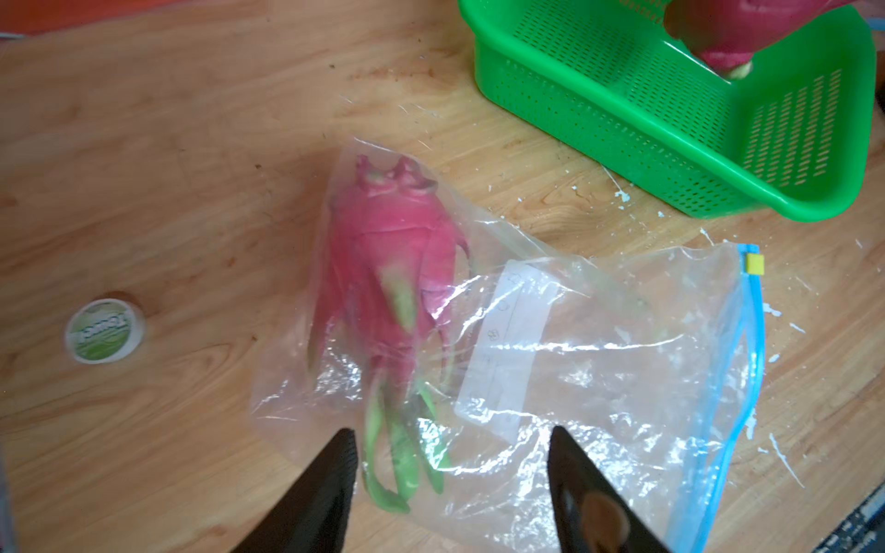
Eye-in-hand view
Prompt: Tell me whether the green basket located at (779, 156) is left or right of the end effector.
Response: right

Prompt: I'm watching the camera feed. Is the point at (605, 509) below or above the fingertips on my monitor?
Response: below

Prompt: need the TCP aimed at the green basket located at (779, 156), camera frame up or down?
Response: up

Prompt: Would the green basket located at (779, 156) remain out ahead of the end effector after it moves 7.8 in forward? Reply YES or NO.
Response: YES

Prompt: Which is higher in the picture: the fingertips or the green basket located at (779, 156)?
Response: the green basket located at (779, 156)

